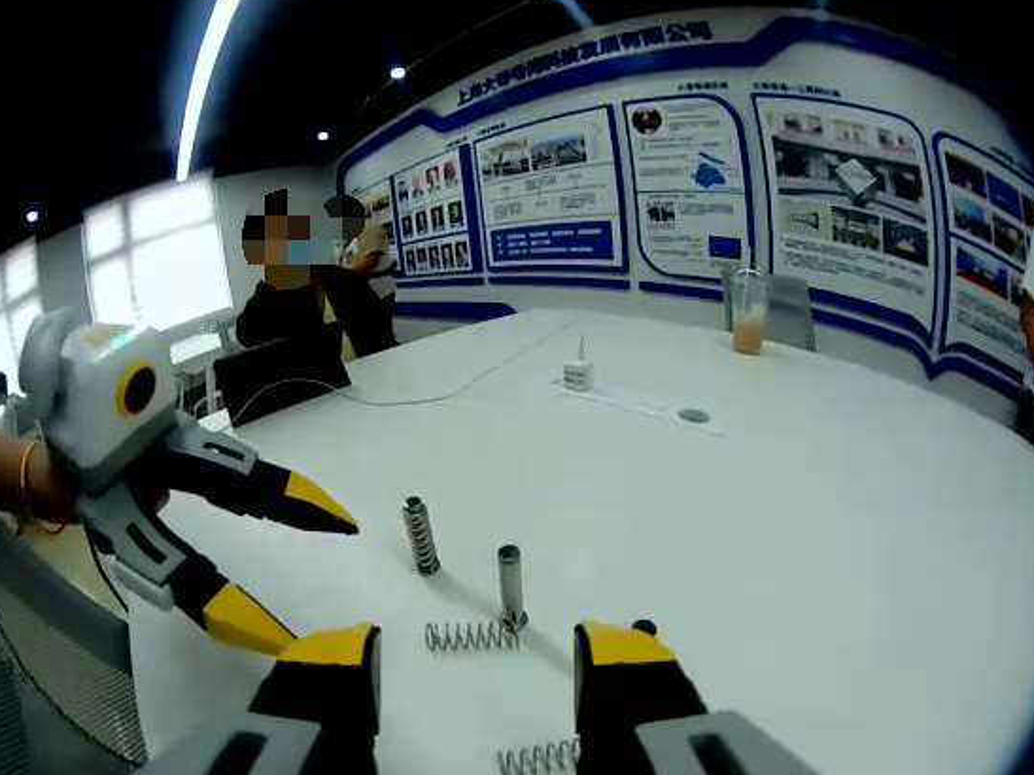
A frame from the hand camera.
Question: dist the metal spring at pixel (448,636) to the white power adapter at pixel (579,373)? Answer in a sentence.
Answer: Going straight from the metal spring at pixel (448,636) to the white power adapter at pixel (579,373) covers 401 mm.

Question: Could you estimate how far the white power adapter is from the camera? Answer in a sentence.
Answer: From where the picture was taken, the white power adapter is about 520 mm away.

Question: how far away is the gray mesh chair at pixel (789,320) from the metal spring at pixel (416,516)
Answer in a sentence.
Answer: From the metal spring at pixel (416,516) to the gray mesh chair at pixel (789,320) it is 1698 mm.

